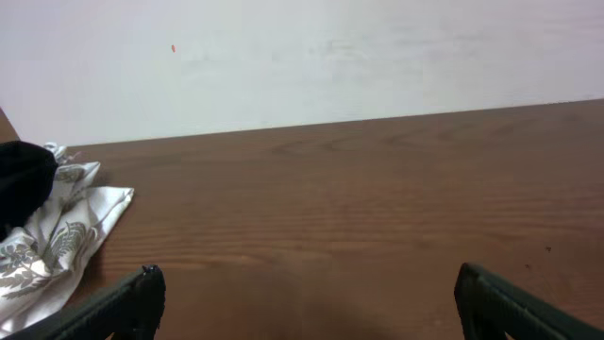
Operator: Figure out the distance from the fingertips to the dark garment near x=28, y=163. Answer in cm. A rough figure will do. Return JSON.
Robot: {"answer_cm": 35}
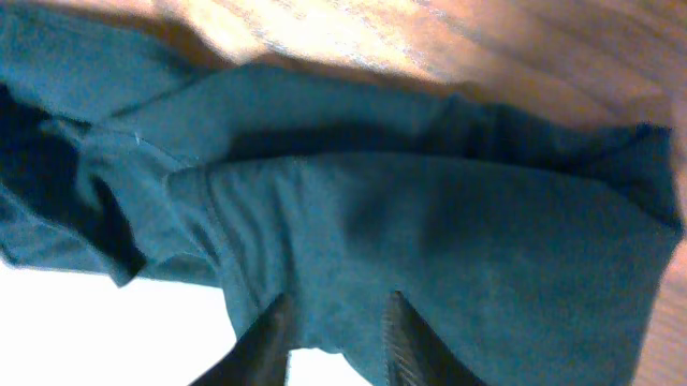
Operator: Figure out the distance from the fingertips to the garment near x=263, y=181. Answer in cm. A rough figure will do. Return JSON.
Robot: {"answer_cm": 7}
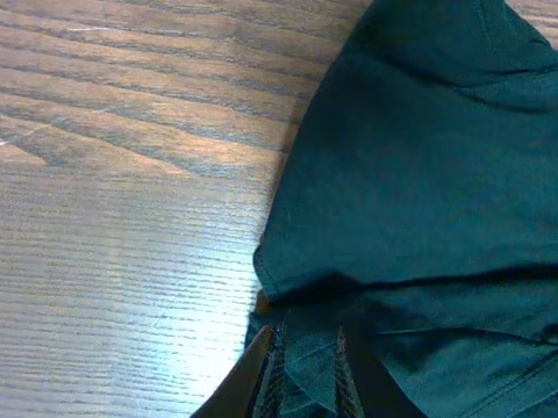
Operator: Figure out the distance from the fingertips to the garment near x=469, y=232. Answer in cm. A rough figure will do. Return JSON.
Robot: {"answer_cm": 13}
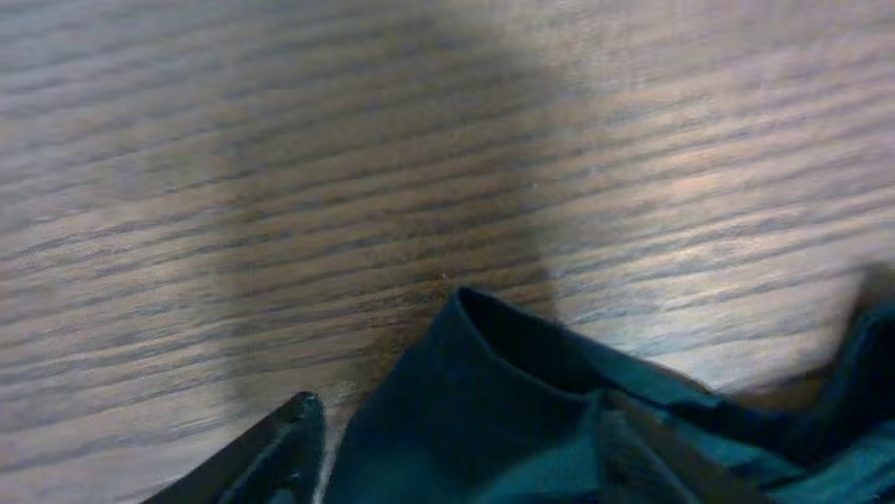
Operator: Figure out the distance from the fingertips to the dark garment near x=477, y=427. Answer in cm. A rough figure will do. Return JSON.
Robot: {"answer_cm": 2}
